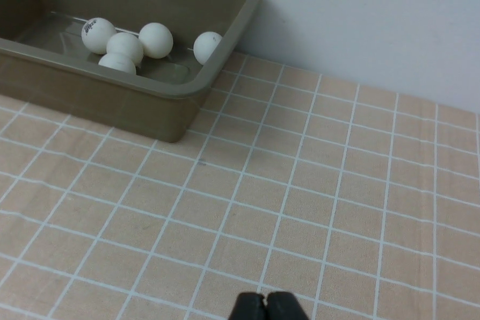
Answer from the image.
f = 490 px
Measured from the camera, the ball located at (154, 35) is 558mm away.
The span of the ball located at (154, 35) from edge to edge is 36mm.
